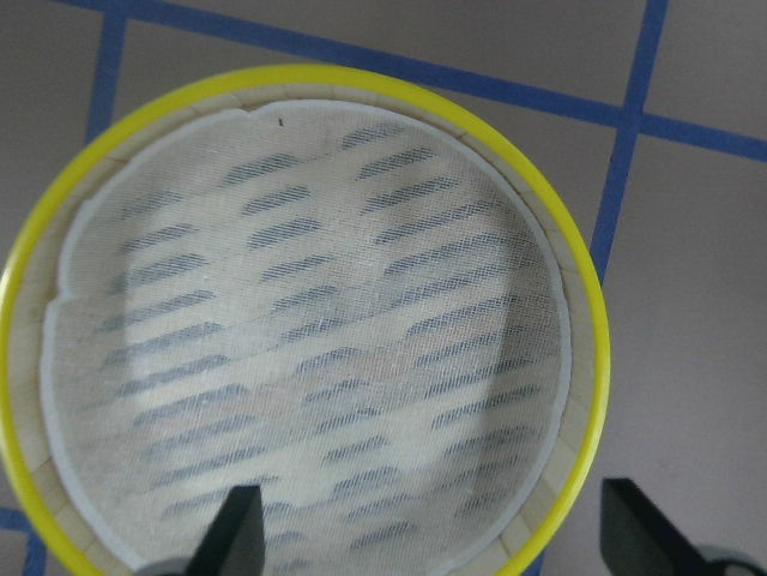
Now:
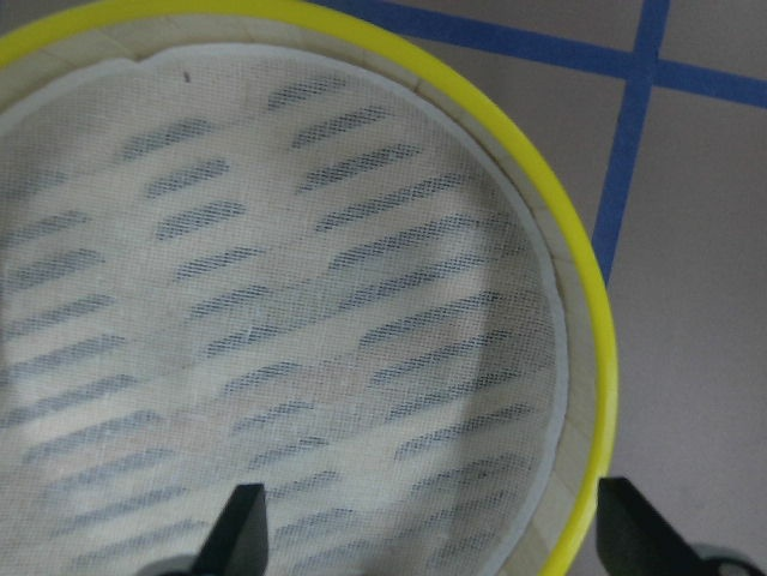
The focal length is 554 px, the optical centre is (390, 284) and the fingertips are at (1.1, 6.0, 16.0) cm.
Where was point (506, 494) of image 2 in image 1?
[520, 457]
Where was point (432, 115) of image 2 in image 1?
[470, 157]
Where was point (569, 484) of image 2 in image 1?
[572, 444]
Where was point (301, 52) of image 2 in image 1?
[372, 107]
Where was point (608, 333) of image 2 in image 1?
[605, 325]
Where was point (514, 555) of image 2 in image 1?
[527, 503]
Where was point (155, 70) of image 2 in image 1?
[257, 116]
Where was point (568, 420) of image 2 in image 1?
[571, 396]
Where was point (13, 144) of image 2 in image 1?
[145, 171]
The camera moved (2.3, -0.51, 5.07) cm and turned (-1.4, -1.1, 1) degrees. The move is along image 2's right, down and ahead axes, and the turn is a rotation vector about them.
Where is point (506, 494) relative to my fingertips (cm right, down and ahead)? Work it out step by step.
Same point in image 1: (520, 457)
Lens distortion: small
With the camera's turn undone = (520, 457) rotated by (1.4, 1.1, -1) degrees = (533, 441)
Shift in y = 441 − 494 = -53 px
Pixels from centre = 441 − 284 = 157 px
Depth = (focal length × move down − pixels from centre × move ahead) / shift = (554 × (-0.51) − 157 × 5.07) / (-53) = (-282.54 − 795.99) / (-53) = -1078.53 / (-53) = 20.3 cm
Right of the camera = (x − centre x) × depth / focal length = (506 − 390) × 20.3 / 554 = 4.3 cm
Down from the camera = (y − centre y) × depth / focal length = (494 − 284) × 20.3 / 554 = 7.7 cm
From the fingertips = (right, down, depth) − fingertips = (4.3, 7.7, 20.3) − (1.1, 6.0, 16.0) = (3.2, 1.7, 4.3) cm
Between the fingers? no
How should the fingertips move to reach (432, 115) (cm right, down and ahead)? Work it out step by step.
Same point in image 1: (470, 157)
Lens distortion: small
With the camera's turn undone = (470, 157) rotated by (1.4, 1.1, -1) degrees = (479, 141)
Shift in x = 479 − 432 = 47 px
Pixels from centre = 479 − 390 = 89 px
Depth = (focal length × move right − pixels from centre × move ahead) / shift = (554 × 2.3 − 89 × 5.07) / 47 = (1274.2 − 451.23) / 47 = 822.97 / 47 = 17.5 cm
Right of the camera = (x − centre x) × depth / focal length = (432 − 390) × 17.5 / 554 = 1.3 cm
Down from the camera = (y − centre y) × depth / focal length = (115 − 284) × 17.5 / 554 = -5.3 cm
From the fingertips = (right, down, depth) − fingertips = (1.3, -5.3, 17.5) − (1.1, 6.0, 16.0) = (0.2, -11.3, 1.5) cm
Between the fingers? no
